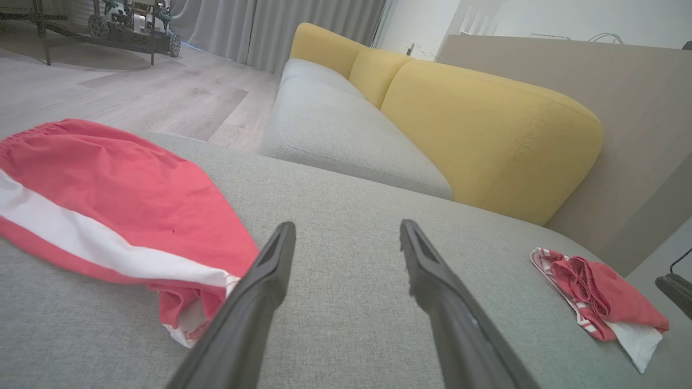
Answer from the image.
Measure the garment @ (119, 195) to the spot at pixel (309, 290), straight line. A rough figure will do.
Somewhere around 18 centimetres.
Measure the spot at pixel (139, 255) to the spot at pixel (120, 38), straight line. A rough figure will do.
Somewhere around 288 centimetres.
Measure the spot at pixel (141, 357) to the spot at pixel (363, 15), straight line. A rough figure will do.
Somewhere around 388 centimetres.
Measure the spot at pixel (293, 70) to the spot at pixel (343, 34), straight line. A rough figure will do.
Somewhere around 195 centimetres.
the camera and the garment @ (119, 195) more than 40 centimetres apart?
No
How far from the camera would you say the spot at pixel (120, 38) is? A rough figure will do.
I'd estimate 202 centimetres.
